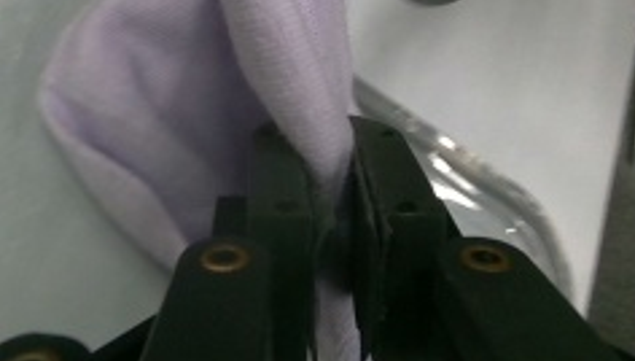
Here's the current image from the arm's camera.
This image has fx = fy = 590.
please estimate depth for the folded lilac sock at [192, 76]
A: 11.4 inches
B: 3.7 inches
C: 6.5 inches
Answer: B
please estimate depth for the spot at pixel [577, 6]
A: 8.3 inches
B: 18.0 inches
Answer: A
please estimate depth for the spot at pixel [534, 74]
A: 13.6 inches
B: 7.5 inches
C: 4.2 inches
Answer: B
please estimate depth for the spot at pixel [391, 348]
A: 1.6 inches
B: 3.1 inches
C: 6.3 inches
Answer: B
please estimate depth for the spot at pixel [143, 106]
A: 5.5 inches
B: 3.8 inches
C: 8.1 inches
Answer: B
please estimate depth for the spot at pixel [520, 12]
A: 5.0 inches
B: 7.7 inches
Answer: B
